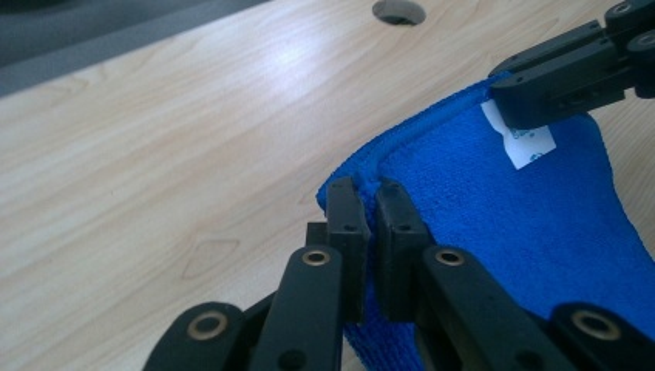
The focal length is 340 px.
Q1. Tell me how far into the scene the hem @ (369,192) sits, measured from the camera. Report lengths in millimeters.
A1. Seen from the camera, the hem @ (369,192) lies at a depth of 98 millimeters.

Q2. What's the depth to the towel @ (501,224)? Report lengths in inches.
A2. The distance between the lens and the towel @ (501,224) is 5.5 inches.

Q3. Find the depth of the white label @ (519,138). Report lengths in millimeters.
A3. The white label @ (519,138) is at a depth of 149 millimeters.

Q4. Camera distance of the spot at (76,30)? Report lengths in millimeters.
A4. The estimated depth of the spot at (76,30) from the camera is 1230 millimeters.

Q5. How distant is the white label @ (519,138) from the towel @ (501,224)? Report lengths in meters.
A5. The real-world distance between the towel @ (501,224) and the white label @ (519,138) is approximately 0.041 meters.

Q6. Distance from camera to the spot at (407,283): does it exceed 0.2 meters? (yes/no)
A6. no

